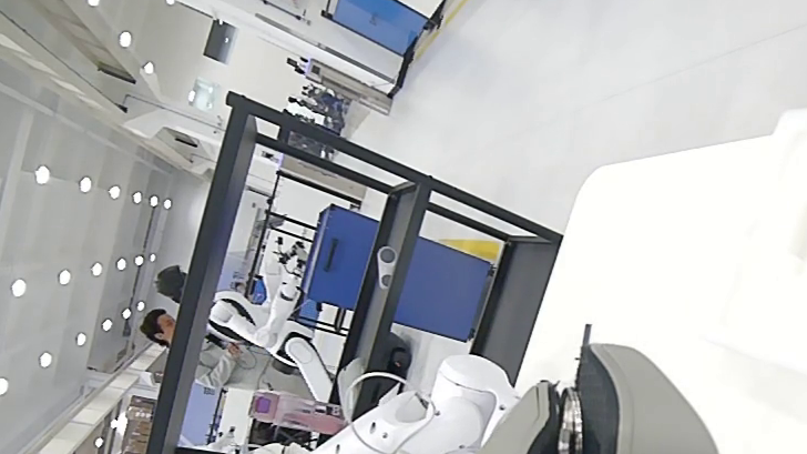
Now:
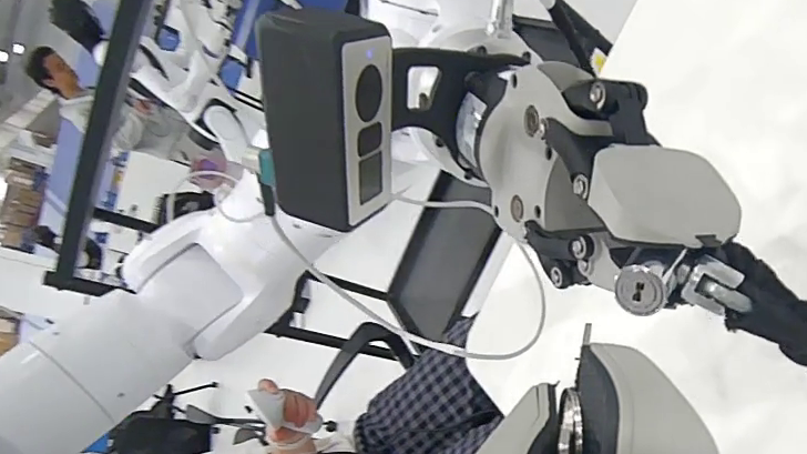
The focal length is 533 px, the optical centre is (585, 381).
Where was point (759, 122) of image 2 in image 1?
[662, 311]
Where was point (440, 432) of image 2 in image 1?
out of view
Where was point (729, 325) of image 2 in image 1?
out of view
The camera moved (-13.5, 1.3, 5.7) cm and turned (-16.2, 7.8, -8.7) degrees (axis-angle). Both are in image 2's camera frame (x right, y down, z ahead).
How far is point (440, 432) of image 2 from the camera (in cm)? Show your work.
Same point in image 1: out of view, so can't triangulate
Estimated depth ≈ 90.8 cm
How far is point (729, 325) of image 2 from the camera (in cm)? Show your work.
Same point in image 1: out of view, so can't triangulate
Estimated depth ≈ 19.8 cm
